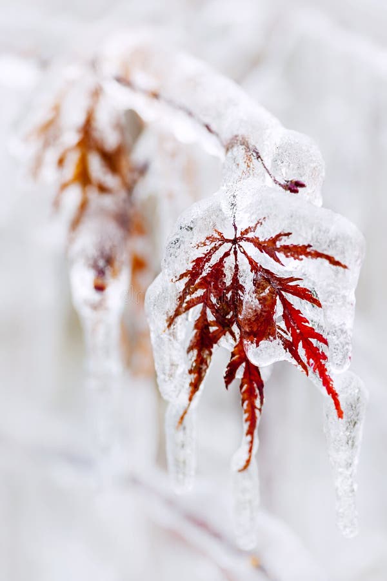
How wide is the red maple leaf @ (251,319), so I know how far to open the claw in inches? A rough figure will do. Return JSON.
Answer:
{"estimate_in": 2}
